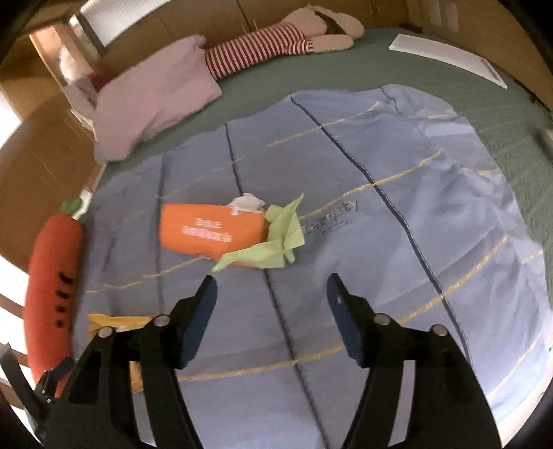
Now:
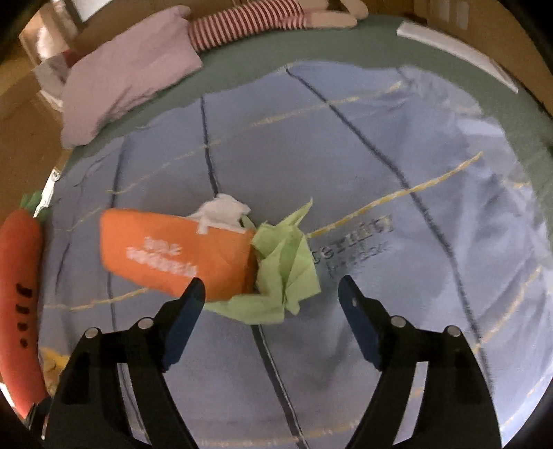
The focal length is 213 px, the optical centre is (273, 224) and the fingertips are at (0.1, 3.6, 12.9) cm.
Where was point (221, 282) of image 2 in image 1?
[246, 242]
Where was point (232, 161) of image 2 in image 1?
[252, 171]
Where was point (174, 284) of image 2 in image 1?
[215, 248]
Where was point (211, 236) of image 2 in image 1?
[240, 216]
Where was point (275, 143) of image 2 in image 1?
[282, 158]
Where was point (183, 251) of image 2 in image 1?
[222, 226]
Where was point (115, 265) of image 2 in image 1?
[171, 240]
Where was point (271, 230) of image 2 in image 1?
[275, 208]
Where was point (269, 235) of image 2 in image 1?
[274, 211]
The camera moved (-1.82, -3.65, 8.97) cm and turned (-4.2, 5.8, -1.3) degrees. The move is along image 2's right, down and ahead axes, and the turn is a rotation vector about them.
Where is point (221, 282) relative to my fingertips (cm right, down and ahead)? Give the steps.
Same point in image 1: (246, 242)
Lens distortion: small
With the camera's turn undone = (246, 242) rotated by (4.2, -5.8, 1.3) degrees = (224, 226)
Disparity in y = 226 - 282 = -56 px
Pixels from centre = 226 - 224 = 2 px
Depth = (focal length * move down - pixels from centre * move ahead) / disparity = (213 * (-3.65) - 2 * 8.97) / (-56) = (-777.45 - 17.94) / (-56) = -795.39 / (-56) = 14.2 cm
Right of the camera: about -3.7 cm
Down from the camera: about 4.0 cm
Offset = (right, down, depth) - fingertips = (-3.7, 4.0, 14.2) - (0.1, 3.6, 12.9) = (-3.8, 0.4, 1.3) cm
Is that point where the fingertips would close? maybe
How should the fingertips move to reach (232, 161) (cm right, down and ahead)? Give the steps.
Same point in image 1: (252, 171)
Lens distortion: small
With the camera's turn undone = (252, 171) rotated by (4.2, -5.8, 1.3) degrees = (231, 152)
Disparity in y = 152 - 161 = -9 px, too small to triangulate
Depth by eye: about 22.1 cm
Right of the camera: about -4.5 cm
Down from the camera: about -6.9 cm
Offset = (right, down, depth) - fingertips = (-4.5, -6.9, 22.1) - (0.1, 3.6, 12.9) = (-4.6, -10.5, 9.2) cm
Is that point where the fingertips would close? no
